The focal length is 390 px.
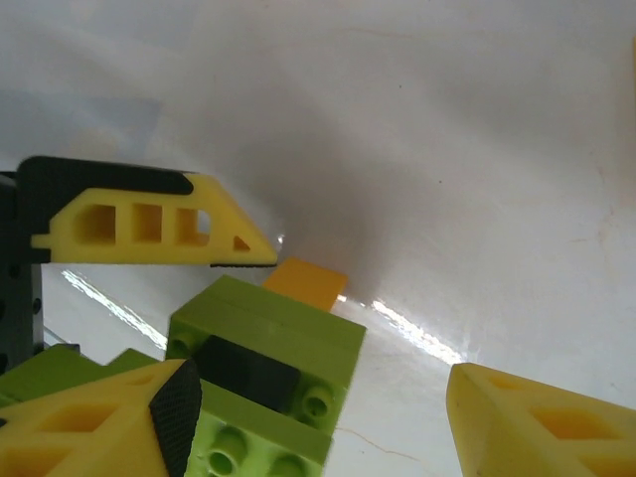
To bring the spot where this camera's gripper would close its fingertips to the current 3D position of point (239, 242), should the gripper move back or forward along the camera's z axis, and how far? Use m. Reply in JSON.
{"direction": "forward", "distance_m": 0.027}

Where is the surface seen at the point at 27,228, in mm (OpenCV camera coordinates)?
(-69, -3, 92)

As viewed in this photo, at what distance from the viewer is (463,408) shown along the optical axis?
0.085 metres

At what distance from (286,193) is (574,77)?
0.412 feet

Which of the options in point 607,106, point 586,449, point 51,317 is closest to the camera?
point 586,449

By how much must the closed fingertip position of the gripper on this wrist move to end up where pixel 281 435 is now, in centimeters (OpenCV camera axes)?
(-1.1, 2.0, 1.1)

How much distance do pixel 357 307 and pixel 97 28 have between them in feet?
0.619

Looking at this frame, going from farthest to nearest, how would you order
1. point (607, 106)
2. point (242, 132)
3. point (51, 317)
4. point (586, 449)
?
point (51, 317) > point (242, 132) > point (607, 106) > point (586, 449)

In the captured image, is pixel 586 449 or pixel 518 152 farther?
pixel 518 152

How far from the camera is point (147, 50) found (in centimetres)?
18.7

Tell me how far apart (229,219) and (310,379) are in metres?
0.054

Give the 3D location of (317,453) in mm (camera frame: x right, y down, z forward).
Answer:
(0, 57, 103)

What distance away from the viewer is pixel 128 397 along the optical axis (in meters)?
0.072

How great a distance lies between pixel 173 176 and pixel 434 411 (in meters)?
0.174

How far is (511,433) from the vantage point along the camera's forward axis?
0.064 m

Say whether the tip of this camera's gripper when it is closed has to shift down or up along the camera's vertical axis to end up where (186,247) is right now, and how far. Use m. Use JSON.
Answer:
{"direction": "up", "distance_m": 0.031}

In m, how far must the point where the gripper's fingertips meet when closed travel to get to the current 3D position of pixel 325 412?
0.030

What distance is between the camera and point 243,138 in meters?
0.187

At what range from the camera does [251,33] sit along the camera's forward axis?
172mm

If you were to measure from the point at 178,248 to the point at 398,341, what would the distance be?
12.7cm

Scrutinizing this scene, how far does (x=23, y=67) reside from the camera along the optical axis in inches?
8.22

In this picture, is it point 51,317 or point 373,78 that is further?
point 51,317

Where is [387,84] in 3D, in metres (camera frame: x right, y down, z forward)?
(0.030, -0.064, 0.163)

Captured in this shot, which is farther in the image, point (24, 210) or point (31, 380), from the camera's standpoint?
point (31, 380)

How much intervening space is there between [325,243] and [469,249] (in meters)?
0.066

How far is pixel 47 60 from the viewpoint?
0.204 m

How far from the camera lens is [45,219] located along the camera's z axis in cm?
9.4
